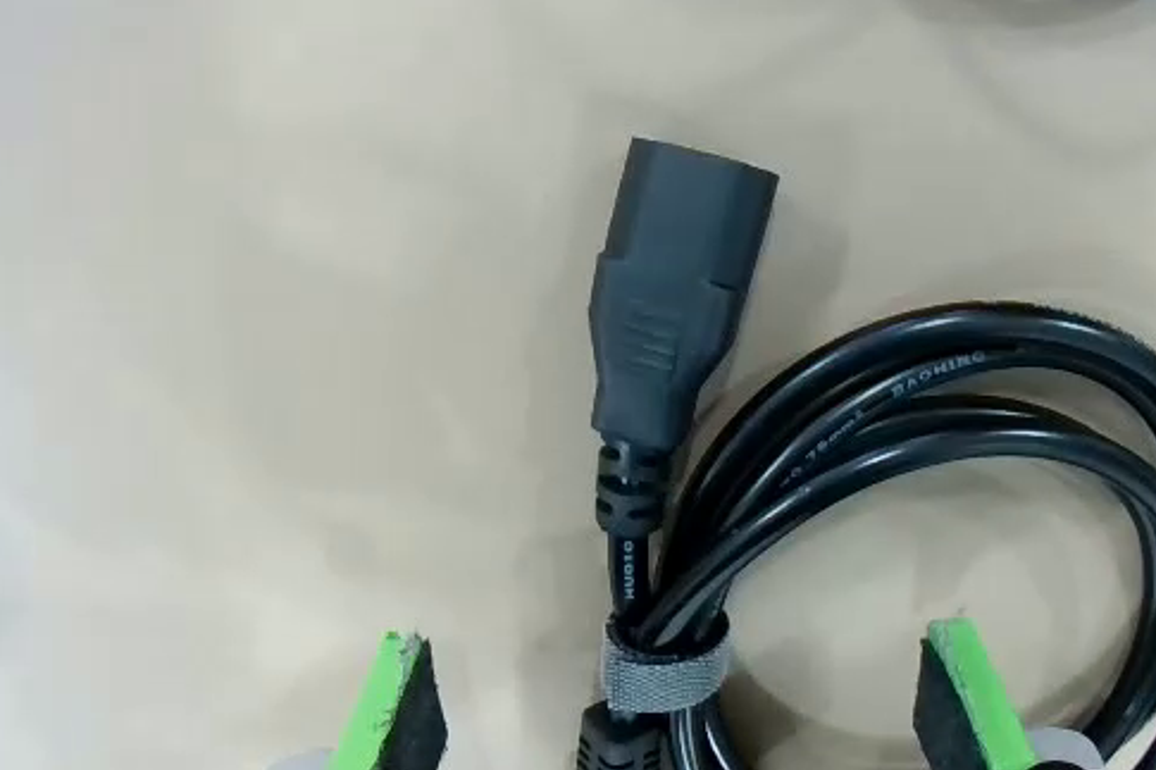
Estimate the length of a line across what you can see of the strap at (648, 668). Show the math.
Actual size: about 2.2 cm
Opposite edges: (601, 668), (728, 668)
Size in the image = 728 - 601 = 127 px
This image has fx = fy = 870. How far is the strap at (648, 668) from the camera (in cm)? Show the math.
Distance from the camera = focal length * actual size / size in the image = 870 * 2.2 / 127 = 15.1 cm
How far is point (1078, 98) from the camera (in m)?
0.131
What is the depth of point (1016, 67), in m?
0.130
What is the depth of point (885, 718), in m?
0.172
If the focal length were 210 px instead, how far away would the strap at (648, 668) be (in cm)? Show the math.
Distance from the camera = focal length * actual size / size in the image = 210 * 2.2 / 127 = 3.6 cm
